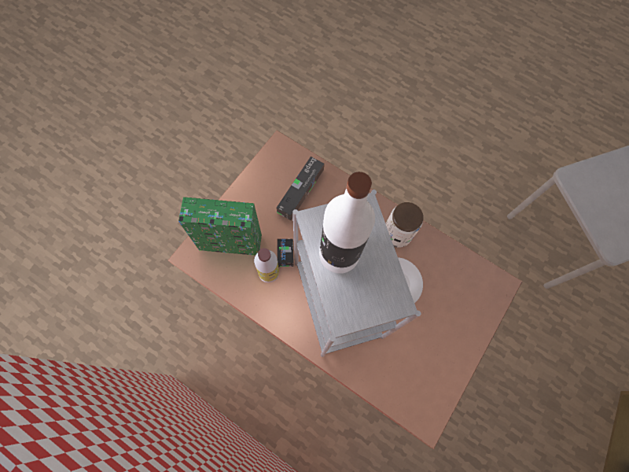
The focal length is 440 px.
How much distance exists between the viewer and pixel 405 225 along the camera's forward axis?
3.630 feet

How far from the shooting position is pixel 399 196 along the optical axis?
2.254m

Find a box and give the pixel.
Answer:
(300,187)

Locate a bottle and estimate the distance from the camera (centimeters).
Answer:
[266, 265], 105.6 centimeters

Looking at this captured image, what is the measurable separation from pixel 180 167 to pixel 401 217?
150.6 centimetres

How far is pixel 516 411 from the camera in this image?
1.926 m

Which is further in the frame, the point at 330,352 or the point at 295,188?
the point at 295,188

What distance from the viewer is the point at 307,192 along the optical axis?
1258 mm

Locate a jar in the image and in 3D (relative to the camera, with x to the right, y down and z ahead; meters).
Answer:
(404,223), at (0.227, -0.031, 1.108)

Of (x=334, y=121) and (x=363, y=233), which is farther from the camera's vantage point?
(x=334, y=121)

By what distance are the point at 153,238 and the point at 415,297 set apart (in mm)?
1438

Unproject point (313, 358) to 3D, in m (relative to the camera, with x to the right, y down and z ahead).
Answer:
(-0.003, 0.312, 1.122)

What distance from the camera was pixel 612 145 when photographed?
7.859 ft

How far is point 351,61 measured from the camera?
253.0 centimetres

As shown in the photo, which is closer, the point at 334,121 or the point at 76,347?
the point at 76,347

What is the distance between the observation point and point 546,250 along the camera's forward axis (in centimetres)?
218.1

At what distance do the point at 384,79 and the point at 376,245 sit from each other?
1.908 meters

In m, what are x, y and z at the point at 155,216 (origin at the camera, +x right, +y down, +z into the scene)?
(-0.788, -0.095, 2.175)

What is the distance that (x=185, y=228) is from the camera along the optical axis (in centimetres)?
104.4

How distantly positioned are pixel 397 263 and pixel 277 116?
5.739ft
